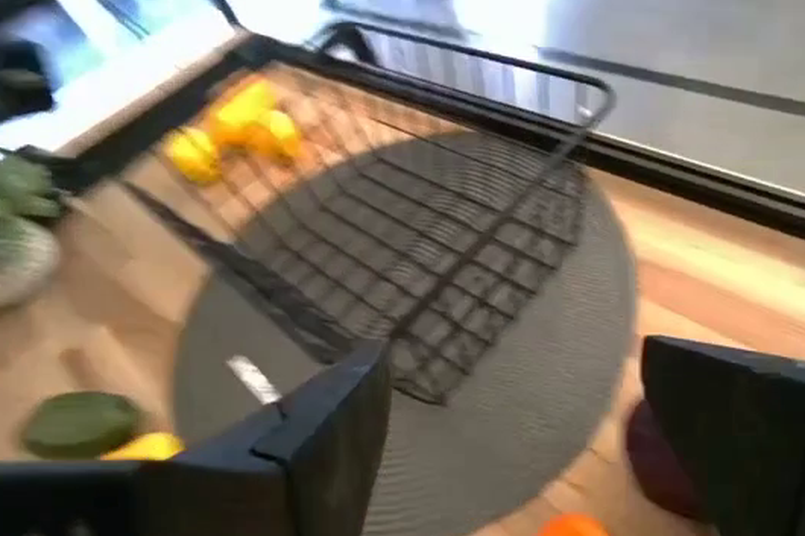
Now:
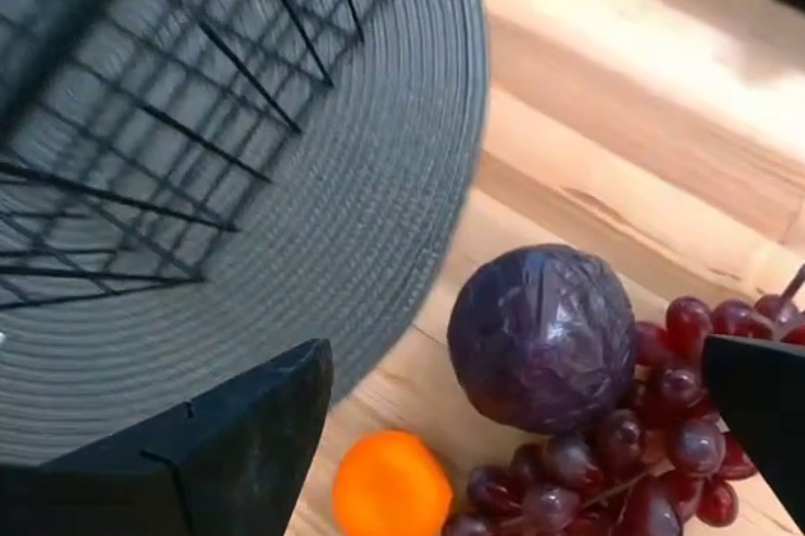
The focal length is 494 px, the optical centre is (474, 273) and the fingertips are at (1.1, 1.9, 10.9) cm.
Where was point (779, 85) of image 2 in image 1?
out of view
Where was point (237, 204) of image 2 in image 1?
[473, 357]
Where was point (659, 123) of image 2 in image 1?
[762, 321]
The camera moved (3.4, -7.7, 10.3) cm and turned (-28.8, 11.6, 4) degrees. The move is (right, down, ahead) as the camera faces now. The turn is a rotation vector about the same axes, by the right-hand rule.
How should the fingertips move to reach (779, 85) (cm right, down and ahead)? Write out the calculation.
In image 1: out of view, so can't triangulate
Depth by eye ≈ 21.4 cm
Right of the camera ≈ 13.4 cm
Down from the camera ≈ -8.2 cm
From the fingertips = (right, down, depth) - fingertips = (13.4, -8.2, 21.4) - (1.1, 1.9, 10.9) = (12.3, -10.1, 10.5) cm
Would the fingertips close on that exact spot? no
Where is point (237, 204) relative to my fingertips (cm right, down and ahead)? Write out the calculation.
In image 1: (473, 357)
Lens distortion: small
With the camera's turn undone = (473, 357) rotated by (28.8, -11.6, -4) degrees = (364, 103)
Shift in x = 364 - 237 = 127 px
Pixels from centre = 364 - 474 = -110 px
Depth = (focal length · move right - pixels from centre · move ahead) / shift = (494 · 3.4 - (-110) · 10.3) / 127 = (1679.6 - (-1133)) / 127 = 2812.6 / 127 = 22.1 cm
Right of the camera = (x - centre x) · depth / focal length = (237 - 474) · 22.1 / 494 = -10.6 cm
Down from the camera = (y - centre y) · depth / focal length = (204 - 273) · 22.1 / 494 = -3.1 cm
From the fingertips = (right, down, depth) - fingertips = (-10.6, -3.1, 22.1) - (1.1, 1.9, 10.9) = (-11.7, -5.0, 11.2) cm
Would the fingertips close on that exact spot? no
